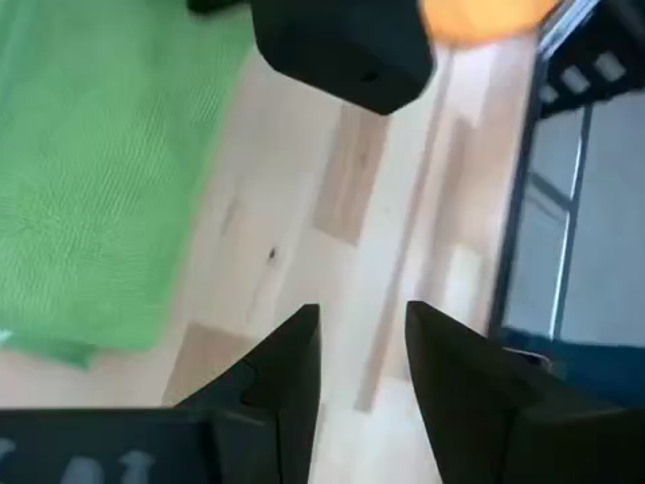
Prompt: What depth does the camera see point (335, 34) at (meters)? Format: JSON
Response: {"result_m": 0.116}

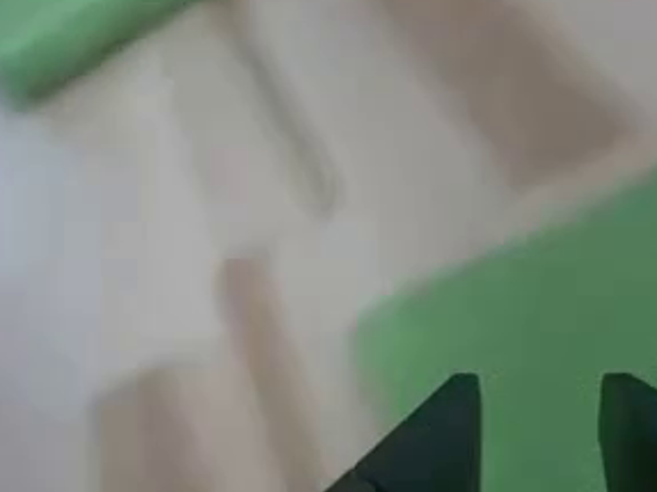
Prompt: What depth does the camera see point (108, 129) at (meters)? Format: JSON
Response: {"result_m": 0.303}

